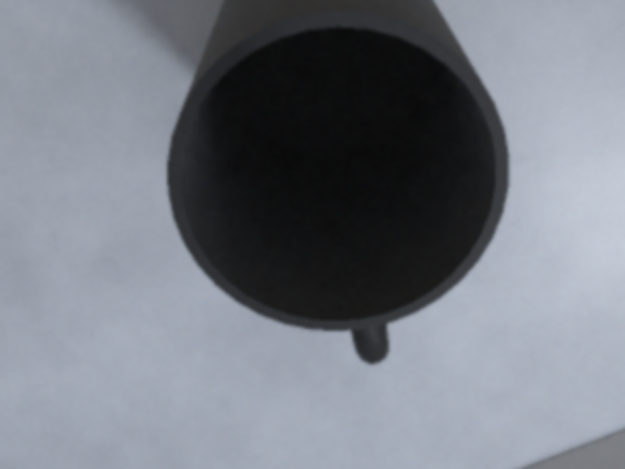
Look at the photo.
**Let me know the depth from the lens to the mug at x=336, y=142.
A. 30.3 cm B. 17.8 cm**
A. 30.3 cm

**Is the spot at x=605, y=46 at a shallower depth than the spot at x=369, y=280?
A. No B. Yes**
A. No

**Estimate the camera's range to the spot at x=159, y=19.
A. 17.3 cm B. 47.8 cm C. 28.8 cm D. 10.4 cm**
C. 28.8 cm

